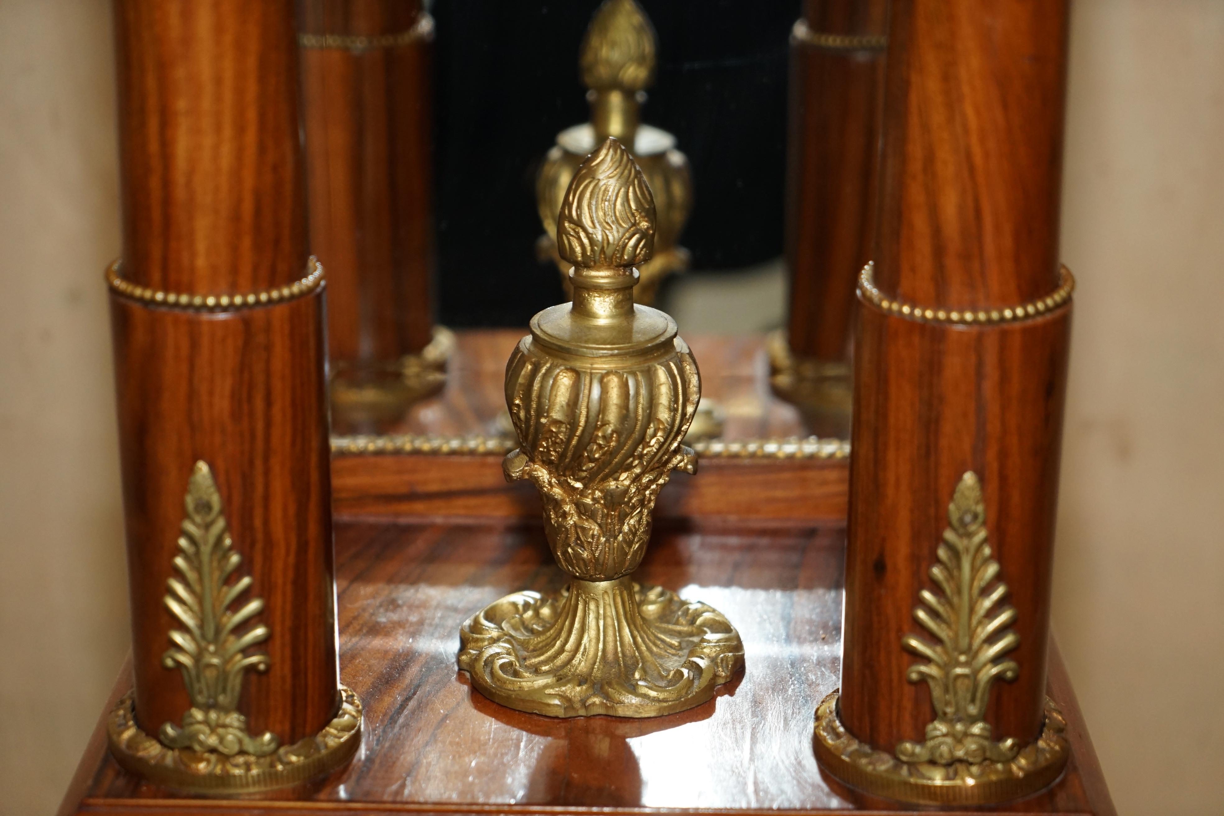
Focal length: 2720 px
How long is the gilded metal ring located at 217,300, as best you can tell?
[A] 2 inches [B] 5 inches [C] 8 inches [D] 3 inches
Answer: [A]
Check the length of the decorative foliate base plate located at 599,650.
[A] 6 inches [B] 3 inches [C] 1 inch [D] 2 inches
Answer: [B]
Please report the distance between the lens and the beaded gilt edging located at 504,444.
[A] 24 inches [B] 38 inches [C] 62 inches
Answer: [B]
